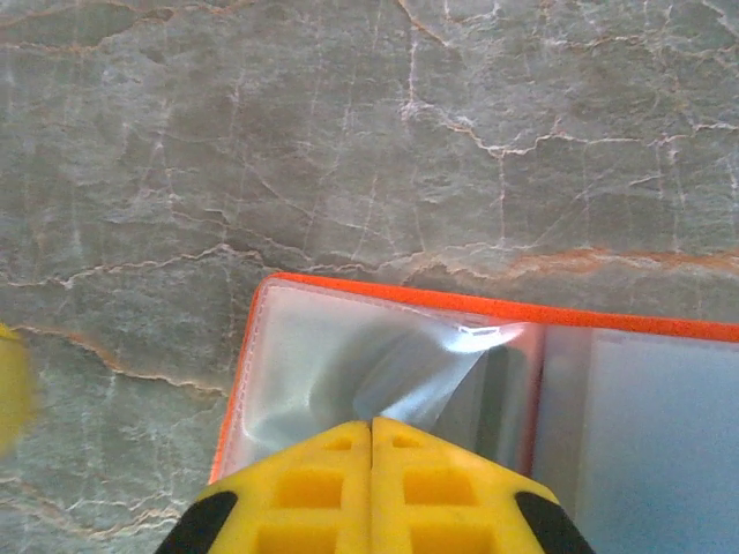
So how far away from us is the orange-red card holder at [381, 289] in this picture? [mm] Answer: About 110 mm
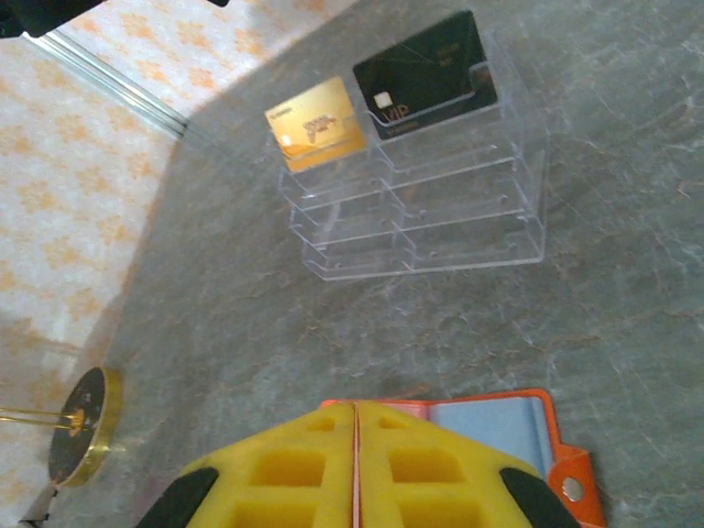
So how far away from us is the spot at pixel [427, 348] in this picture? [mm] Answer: About 302 mm
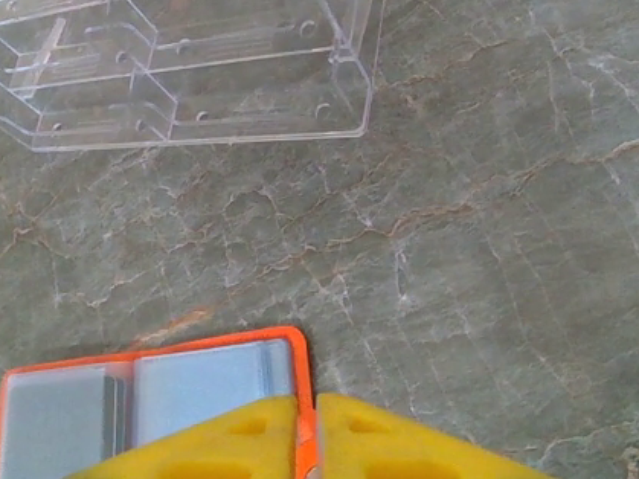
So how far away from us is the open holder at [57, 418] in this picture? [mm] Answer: About 241 mm
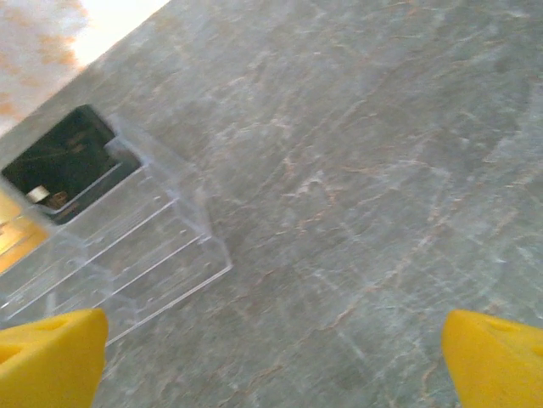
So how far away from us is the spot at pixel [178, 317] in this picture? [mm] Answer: About 264 mm
